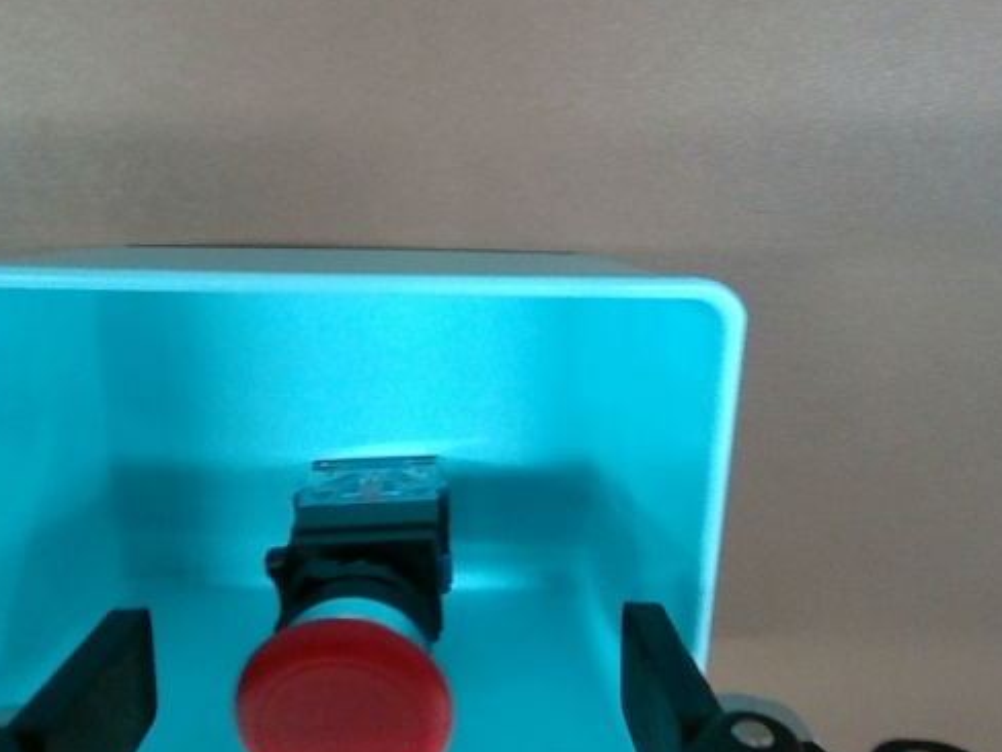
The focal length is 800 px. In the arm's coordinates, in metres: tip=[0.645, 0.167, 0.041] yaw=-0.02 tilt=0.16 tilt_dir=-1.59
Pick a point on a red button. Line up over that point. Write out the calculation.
Red button: pixel (348, 720)
Where the gripper would land: (391, 624)
Gap right in the image: about -0.007 m
Gap up in the image: about 0.000 m
Image right, in the arm's axes = (cos(yaw), sin(yaw)) = (cos(-0.02), sin(-0.02)) = (1.000, -0.020)
Image up, in the arm's axes = (-sin(yaw), cos(yaw)) = (0.020, 1.000)
Move = gap right * image right + gap up * image up = -0.007 * (1.000, -0.020) + 0.000 * (0.020, 1.000) = (-0.007, 0.000) m
New position = tip + move = (0.645, 0.167) + (-0.007, 0.000) = (0.638, 0.167) m
Distance to move = sqrt((-0.007)^2 + 0.000^2) = 0.007 m
Lined up already (within 0.02 m)? 0.007 < 0.02, so yes
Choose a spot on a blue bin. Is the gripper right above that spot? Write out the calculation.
Blue bin: pixel (705, 438)
Where the gripper would land: (391, 624)
Gap right in the image: about 0.057 m
Gap up in the image: about 0.045 m
Image right, in the arm's axes = (cos(yaw), sin(yaw)) = (cos(-0.02), sin(-0.02)) = (1.000, -0.020)
Image up, in the arm's axes = (-sin(yaw), cos(yaw)) = (0.020, 1.000)
Move = gap right * image right + gap up * image up = 0.057 * (1.000, -0.020) + 0.045 * (0.020, 1.000) = (0.058, 0.044) m
New position = tip + move = (0.645, 0.167) + (0.058, 0.044) = (0.703, 0.211) m
Distance to move = sqrt(0.058^2 + 0.044^2) = 0.073 m
Lined up (within 0.02 m)? 0.073 >= 0.02, so no
